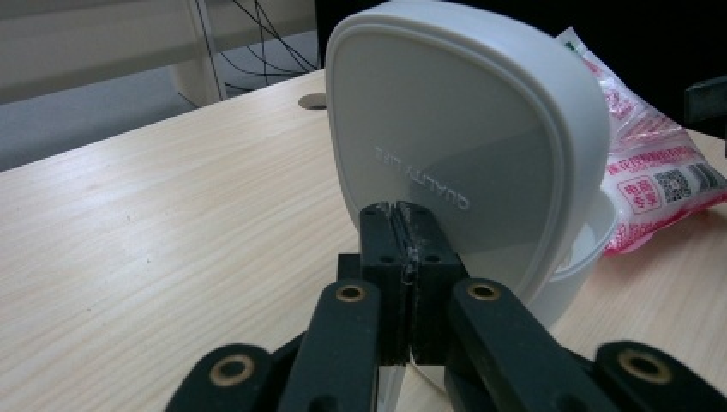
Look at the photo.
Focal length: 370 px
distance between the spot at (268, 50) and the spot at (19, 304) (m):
1.81
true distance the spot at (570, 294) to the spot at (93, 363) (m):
0.24
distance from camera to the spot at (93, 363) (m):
0.20
